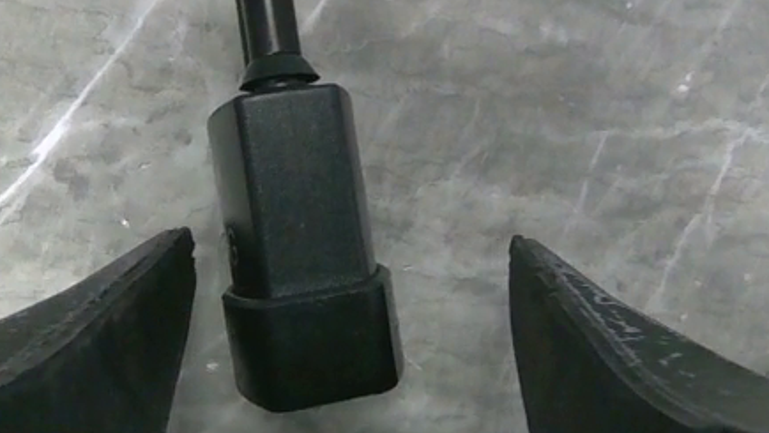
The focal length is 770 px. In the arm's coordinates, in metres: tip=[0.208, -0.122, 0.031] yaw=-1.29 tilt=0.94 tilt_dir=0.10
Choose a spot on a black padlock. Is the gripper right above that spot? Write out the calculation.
Black padlock: at (308, 301)
Going straight down, the gripper lands at: (350, 249)
Error right in the image ≈ -0.014 m
Error up in the image ≈ -0.004 m
Image right, in the arm's axes = (cos(yaw), sin(yaw)) = (cos(-1.29), sin(-1.29)) = (0.277, -0.961)
Image up, in the arm's axes = (-sin(yaw), cos(yaw)) = (0.961, 0.277)
Move = error right × image right + error up × image up = -0.014 × (0.277, -0.961) + (-0.004) × (0.961, 0.277) = (-0.008, 0.012) m
Goal = tip + move = (0.208, -0.122) + (-0.008, 0.012) = (0.200, -0.110) m
Length of the move = √((-0.008)² + 0.012²) = 0.014 m
Lined up (within 0.02 m)? 0.014 < 0.02, so yes
